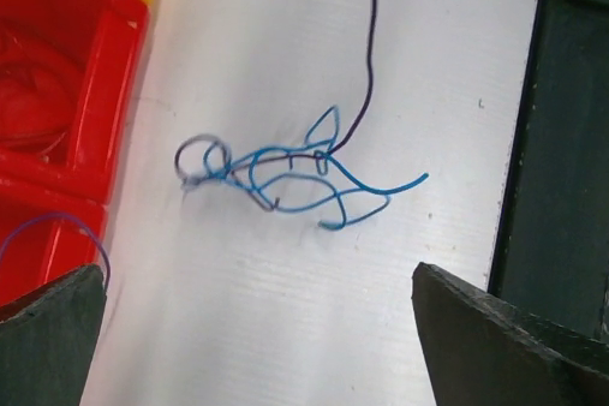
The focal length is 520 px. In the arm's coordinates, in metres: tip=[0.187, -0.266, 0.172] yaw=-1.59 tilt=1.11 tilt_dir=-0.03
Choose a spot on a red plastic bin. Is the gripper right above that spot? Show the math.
Red plastic bin: pixel (77, 16)
Spot straight below the gripper: (258, 307)
Offset right in the image ≈ -0.108 m
Offset up in the image ≈ 0.165 m
Image right, in the arm's axes = (cos(yaw), sin(yaw)) = (cos(-1.59), sin(-1.59)) = (-0.019, -1.000)
Image up, in the arm's axes = (-sin(yaw), cos(yaw)) = (1.000, -0.019)
Move = offset right × image right + offset up × image up = -0.108 × (-0.019, -1.000) + 0.165 × (1.000, -0.019) = (0.167, 0.105) m
Target = tip + move = (0.187, -0.266) + (0.167, 0.105) = (0.354, -0.161) m
Distance to move = √(0.167² + 0.105²) = 0.197 m
Lined up (within 0.02 m)? 0.197 ≥ 0.02, so no
